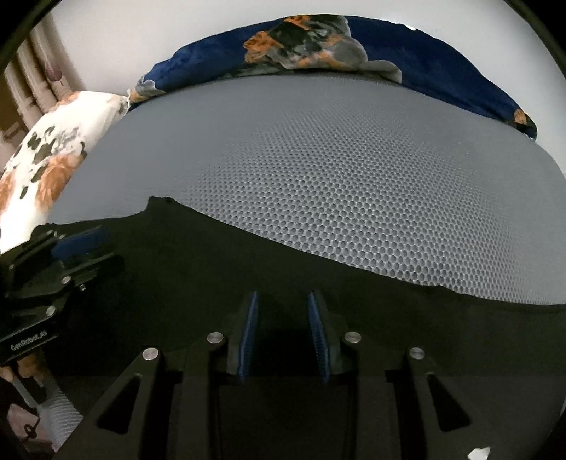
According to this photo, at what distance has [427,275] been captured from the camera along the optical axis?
130mm

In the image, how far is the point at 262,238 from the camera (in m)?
0.164

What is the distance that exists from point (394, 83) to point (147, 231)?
42.6 cm

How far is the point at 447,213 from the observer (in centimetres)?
15.0

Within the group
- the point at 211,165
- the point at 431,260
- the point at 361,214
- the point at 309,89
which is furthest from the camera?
the point at 309,89

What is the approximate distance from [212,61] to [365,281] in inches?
18.45

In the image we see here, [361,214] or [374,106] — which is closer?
[361,214]

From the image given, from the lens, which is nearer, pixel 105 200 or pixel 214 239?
pixel 214 239

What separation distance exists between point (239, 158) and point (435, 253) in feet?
0.671

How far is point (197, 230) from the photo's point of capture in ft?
0.567

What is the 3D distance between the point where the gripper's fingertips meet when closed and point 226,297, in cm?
3.9

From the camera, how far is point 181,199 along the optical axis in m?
0.200

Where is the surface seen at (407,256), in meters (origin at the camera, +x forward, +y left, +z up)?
(0.139, -0.090, -0.014)

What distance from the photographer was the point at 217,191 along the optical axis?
19.7 cm

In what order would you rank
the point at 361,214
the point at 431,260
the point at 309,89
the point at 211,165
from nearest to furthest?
the point at 431,260, the point at 361,214, the point at 211,165, the point at 309,89

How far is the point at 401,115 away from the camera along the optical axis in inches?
8.92

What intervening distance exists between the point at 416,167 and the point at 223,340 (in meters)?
0.220

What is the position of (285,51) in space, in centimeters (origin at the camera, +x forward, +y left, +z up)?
(28.4, -0.5, 33.2)

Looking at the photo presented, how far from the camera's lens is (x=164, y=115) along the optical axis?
1.087 ft

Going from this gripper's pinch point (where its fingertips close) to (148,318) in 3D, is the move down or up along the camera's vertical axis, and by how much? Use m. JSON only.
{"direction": "down", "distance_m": 0.023}

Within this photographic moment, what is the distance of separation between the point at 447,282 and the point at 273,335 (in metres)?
0.129

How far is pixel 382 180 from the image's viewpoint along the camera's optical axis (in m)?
0.178

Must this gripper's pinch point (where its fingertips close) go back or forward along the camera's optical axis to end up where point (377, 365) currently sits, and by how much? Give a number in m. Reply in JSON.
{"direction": "back", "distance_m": 0.069}

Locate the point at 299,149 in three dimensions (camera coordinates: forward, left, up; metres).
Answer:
(0.212, -0.018, 0.091)

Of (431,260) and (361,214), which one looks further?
(361,214)

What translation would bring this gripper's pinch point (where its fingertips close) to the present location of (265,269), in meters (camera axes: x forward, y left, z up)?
(0.018, 0.013, 0.015)
